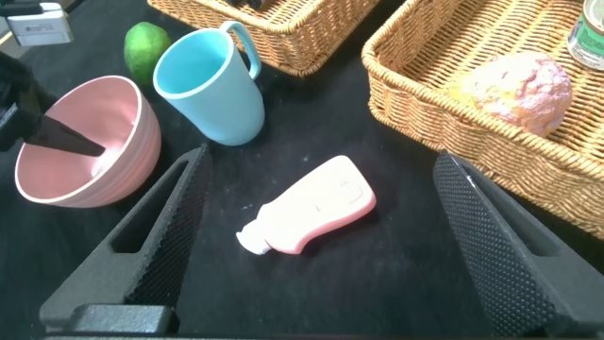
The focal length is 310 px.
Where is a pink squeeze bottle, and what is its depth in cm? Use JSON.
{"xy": [327, 199], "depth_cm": 24.4}
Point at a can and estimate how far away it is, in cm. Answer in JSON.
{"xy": [586, 38], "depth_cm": 23.9}
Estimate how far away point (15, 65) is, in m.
0.280
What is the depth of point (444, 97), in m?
0.209
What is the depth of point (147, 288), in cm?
7.4
